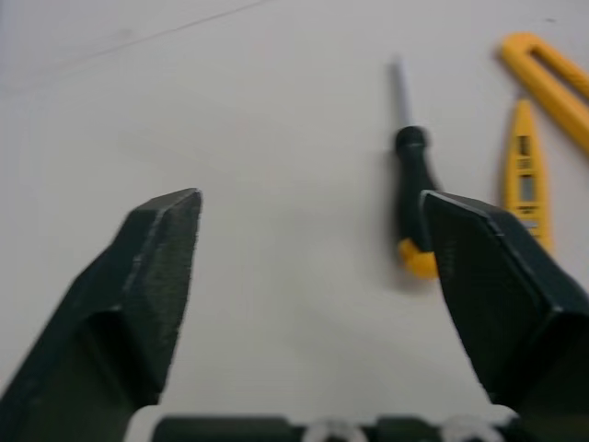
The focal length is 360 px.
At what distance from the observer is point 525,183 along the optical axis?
0.19 m

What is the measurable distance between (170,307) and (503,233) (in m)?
0.07

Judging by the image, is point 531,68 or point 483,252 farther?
point 531,68

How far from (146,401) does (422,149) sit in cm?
19.5

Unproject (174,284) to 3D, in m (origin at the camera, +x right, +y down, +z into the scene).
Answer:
(-0.024, 0.013, 0.075)

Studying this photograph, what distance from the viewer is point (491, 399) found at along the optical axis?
2.72 inches

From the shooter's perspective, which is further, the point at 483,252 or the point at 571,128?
the point at 571,128

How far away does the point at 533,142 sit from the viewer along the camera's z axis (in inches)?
8.20

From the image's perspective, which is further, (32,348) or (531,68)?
(531,68)

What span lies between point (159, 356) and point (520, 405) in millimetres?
66

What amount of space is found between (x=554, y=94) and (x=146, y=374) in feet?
0.87

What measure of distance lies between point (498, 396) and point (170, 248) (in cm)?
6.9

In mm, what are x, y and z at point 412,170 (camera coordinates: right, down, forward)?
(67, -28, 205)

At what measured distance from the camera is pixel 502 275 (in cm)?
6.4

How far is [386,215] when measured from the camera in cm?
19.8

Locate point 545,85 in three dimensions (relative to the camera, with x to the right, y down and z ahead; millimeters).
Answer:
(159, -85, 227)

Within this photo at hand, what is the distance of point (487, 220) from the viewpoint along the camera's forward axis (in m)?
0.07

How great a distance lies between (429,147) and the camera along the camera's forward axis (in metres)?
0.22

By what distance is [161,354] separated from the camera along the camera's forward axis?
0.07 m

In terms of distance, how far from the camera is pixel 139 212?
0.07 metres
